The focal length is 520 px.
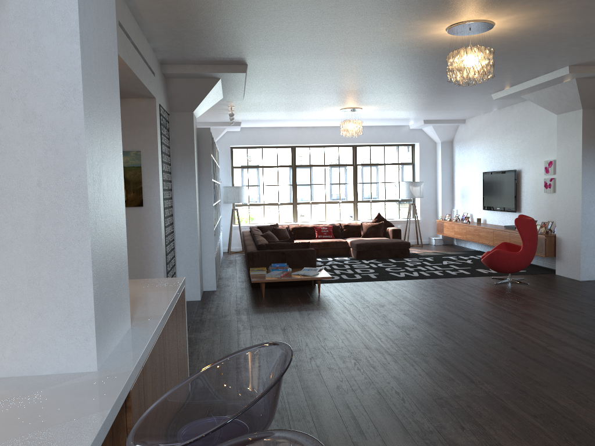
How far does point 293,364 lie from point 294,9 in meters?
3.00

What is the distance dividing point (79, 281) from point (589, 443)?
287cm

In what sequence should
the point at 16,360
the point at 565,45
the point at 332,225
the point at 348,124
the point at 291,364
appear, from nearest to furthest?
the point at 16,360 < the point at 291,364 < the point at 565,45 < the point at 348,124 < the point at 332,225

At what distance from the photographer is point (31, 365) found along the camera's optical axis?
180 cm

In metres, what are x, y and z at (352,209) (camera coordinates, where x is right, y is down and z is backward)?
(1.41, -0.35, -13.22)

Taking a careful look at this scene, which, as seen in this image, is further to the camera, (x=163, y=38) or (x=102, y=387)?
(x=163, y=38)

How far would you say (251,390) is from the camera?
1664mm

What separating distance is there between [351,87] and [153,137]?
3.42m

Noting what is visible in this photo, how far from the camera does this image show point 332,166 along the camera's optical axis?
42.8 feet

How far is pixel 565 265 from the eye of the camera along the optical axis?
806cm

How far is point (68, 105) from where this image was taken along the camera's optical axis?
176 centimetres

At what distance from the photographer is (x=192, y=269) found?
7.00m

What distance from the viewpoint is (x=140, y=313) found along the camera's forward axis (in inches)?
105

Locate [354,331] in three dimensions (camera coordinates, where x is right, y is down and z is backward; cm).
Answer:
(59, 112, -533)

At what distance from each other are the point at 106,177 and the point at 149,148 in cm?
370

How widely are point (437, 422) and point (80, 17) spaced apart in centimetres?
293

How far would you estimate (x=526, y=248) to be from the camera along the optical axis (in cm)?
743

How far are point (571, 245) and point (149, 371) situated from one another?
7.50m

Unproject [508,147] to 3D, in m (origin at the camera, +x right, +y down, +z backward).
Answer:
(4.16, -1.48, -10.15)

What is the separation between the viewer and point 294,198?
12.9m

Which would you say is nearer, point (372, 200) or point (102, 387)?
point (102, 387)

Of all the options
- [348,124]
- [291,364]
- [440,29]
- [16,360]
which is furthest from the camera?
[348,124]
